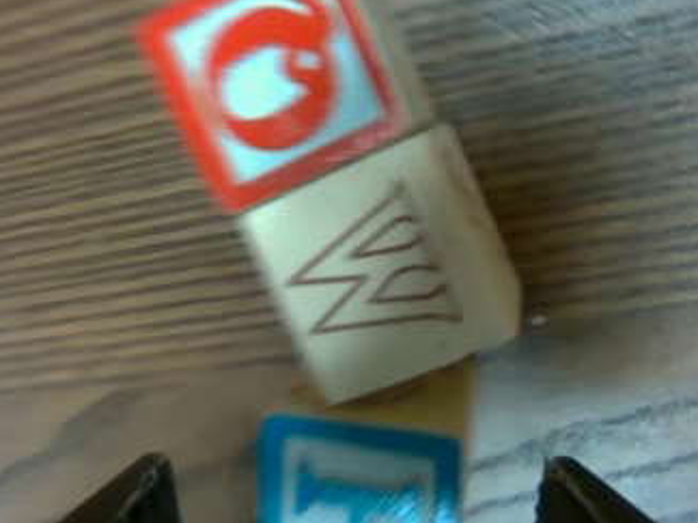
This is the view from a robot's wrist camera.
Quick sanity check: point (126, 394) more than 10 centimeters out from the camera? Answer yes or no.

Yes

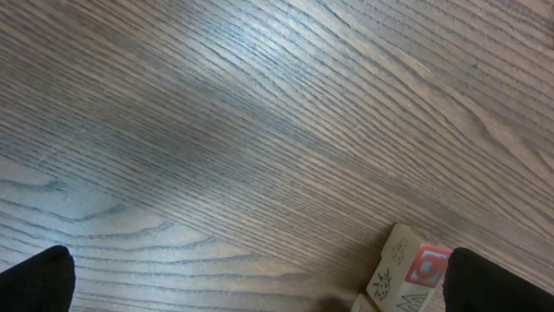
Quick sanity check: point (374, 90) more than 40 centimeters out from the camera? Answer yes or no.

No

